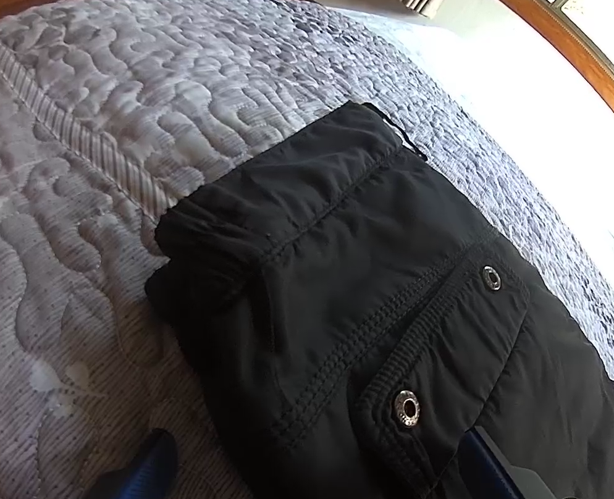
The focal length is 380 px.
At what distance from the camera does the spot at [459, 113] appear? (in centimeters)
58.2
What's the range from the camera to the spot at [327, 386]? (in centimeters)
9.9
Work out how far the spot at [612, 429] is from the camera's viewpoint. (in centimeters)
15.4
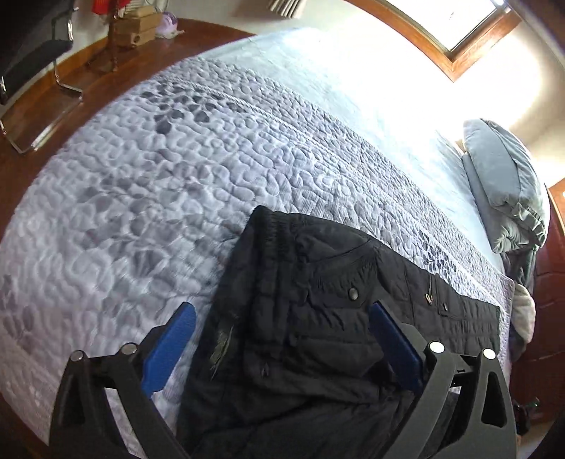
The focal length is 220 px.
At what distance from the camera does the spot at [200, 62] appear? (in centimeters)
33.0
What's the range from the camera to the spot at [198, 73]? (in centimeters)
30.9
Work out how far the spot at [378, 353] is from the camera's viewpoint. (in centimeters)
20.5
